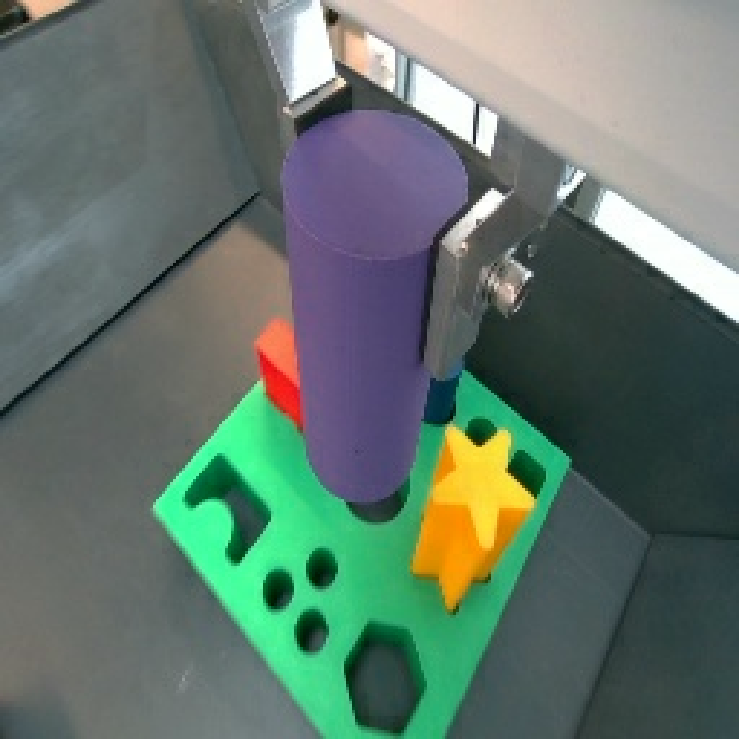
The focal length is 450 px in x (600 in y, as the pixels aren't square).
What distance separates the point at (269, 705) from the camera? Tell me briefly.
About 322 mm.
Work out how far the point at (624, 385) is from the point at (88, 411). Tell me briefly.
I get 467 mm.
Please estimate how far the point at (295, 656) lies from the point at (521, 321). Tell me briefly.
Roughly 267 mm in a straight line.
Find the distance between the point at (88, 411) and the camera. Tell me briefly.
421 mm or so.
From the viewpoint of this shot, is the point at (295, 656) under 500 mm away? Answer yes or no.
yes
